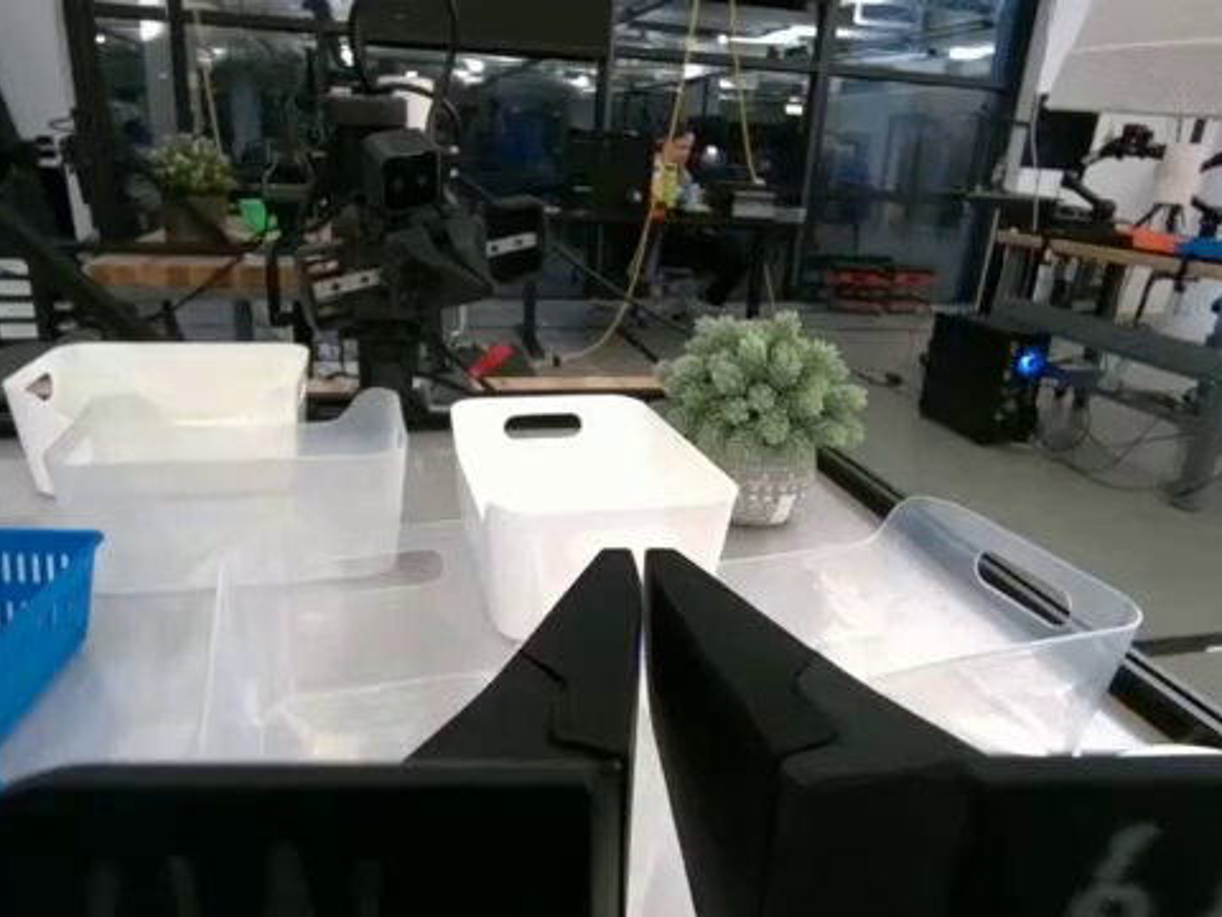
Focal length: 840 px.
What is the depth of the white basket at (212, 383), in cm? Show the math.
Physical size ≈ 20.4 cm
Opposite edges: (18, 430), (304, 349)
Apparent size = √((304 − 18)² + (430 − 349)²) = 297 px
Distance = focal length × physical size / apparent size = 840 × 20.4 / 297 = 57.7 cm
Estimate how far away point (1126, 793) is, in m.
0.036
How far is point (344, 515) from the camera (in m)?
0.503
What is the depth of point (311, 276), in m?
0.547
